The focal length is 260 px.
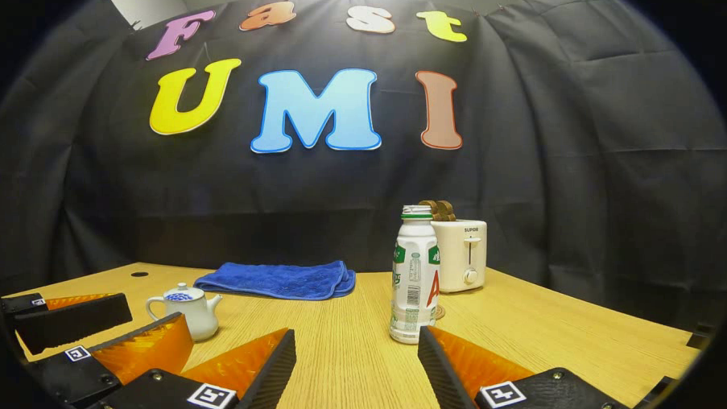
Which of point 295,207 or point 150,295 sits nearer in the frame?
point 150,295

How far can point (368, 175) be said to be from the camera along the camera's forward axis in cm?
67.6

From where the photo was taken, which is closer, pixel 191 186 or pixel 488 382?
pixel 488 382

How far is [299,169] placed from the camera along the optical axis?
64.1 centimetres

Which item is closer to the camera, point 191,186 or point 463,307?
point 463,307

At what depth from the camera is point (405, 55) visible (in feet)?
2.38

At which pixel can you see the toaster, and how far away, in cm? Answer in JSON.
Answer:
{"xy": [462, 254], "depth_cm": 47.7}

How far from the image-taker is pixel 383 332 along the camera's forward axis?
12.46 inches

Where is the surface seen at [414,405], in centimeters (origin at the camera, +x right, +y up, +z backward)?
(4.7, -19.7, -15.4)

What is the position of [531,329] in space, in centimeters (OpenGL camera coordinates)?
(25.0, -20.1, -27.2)

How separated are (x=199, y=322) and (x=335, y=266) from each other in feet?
1.23

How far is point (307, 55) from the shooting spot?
662 millimetres

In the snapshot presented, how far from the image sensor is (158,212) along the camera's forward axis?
0.59 m

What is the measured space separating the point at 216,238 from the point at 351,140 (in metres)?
0.48

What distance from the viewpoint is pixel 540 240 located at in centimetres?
66.5

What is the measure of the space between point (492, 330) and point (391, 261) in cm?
41.7

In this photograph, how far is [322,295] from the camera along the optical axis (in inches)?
18.30

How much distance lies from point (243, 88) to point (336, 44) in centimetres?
34.0
